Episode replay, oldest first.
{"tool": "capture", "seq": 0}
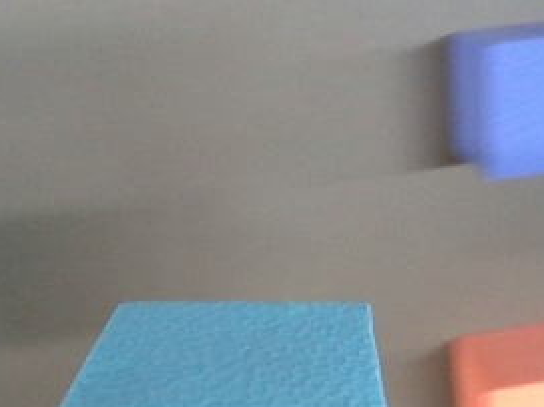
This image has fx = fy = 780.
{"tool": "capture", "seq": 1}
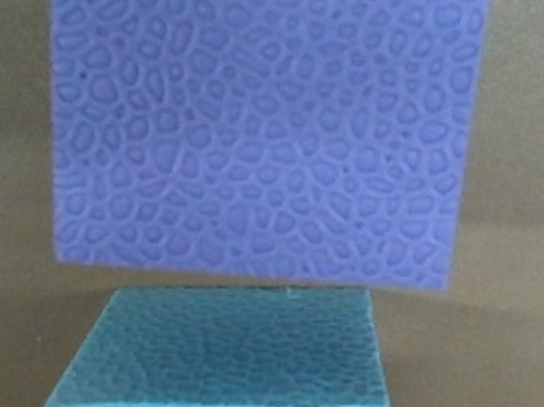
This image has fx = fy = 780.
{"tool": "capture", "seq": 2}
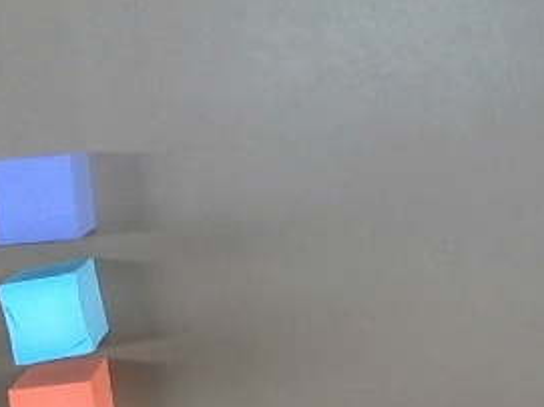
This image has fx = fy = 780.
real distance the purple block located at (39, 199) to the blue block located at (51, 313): 3.3 in
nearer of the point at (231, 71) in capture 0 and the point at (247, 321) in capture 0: the point at (247, 321) in capture 0
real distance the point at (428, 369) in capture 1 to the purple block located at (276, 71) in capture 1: 3.1 in
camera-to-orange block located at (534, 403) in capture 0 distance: 15.1 in
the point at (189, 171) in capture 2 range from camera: 23.9 in
